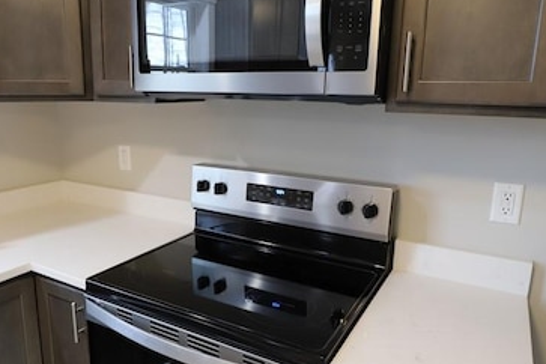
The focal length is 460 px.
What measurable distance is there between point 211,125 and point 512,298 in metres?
1.13

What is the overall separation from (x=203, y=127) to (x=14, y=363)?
1059 mm

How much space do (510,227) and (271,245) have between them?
0.73 meters

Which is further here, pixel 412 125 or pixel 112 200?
pixel 112 200

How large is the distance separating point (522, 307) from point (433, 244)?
0.28 meters

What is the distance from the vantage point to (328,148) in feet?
5.19

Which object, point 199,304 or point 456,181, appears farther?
point 456,181

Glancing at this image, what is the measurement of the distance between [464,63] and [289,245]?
800mm

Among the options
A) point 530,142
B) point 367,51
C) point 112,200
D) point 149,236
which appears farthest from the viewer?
point 112,200

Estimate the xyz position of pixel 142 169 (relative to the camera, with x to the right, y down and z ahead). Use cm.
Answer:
(-58, -6, 196)

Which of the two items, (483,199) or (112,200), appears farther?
(112,200)

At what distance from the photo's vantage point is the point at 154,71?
138 centimetres

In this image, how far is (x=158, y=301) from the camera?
3.94 feet

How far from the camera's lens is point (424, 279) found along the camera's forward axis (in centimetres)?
147

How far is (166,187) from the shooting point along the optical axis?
1.92 metres

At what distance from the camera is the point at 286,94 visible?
120cm

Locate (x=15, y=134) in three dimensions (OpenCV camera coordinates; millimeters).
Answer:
(-1160, -214, 1967)

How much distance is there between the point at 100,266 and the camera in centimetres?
141

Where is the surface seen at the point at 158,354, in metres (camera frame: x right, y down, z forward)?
(-0.31, 0.47, 1.21)

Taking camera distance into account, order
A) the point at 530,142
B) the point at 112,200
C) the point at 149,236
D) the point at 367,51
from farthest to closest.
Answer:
the point at 112,200 > the point at 149,236 > the point at 530,142 > the point at 367,51

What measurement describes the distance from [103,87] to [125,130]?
17.3 inches

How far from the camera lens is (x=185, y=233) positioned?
1777mm

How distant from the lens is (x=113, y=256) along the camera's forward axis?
1500 millimetres
